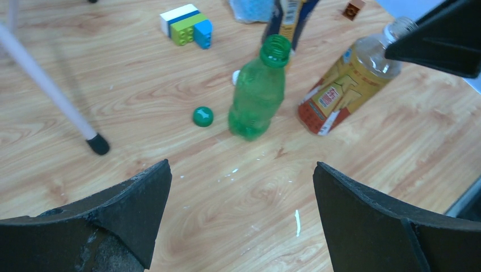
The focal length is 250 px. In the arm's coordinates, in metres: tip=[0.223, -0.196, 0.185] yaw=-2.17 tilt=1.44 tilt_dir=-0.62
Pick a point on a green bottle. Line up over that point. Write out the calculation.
Green bottle: pixel (261, 79)
Where the gripper would land: (216, 226)
Offset right in the picture ≈ 0.027 m
Offset up in the picture ≈ 0.122 m
Picture right, in the arm's axes = (cos(yaw), sin(yaw)) = (cos(-2.17), sin(-2.17)) = (-0.564, -0.826)
Picture up, in the arm's axes = (-sin(yaw), cos(yaw)) = (0.826, -0.564)
Move = offset right · picture right + offset up · picture up = 0.027 · (-0.564, -0.826) + 0.122 · (0.826, -0.564) = (0.086, -0.091) m
New position = tip + move = (0.223, -0.196) + (0.086, -0.091) = (0.309, -0.287) m
Length of the move = √(0.086² + (-0.091)²) = 0.125 m
Lined up already (within 0.02 m)? 0.125 ≥ 0.02, so no
